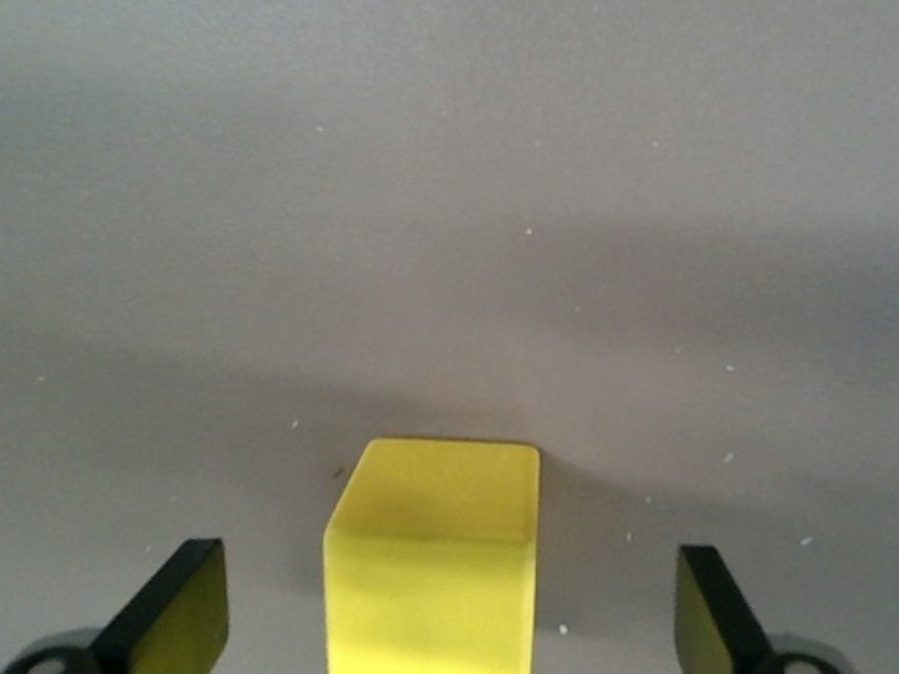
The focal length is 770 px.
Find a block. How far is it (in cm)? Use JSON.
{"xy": [433, 581], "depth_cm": 17.6}
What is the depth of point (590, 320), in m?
0.211
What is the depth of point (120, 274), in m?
0.217
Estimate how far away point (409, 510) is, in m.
0.186
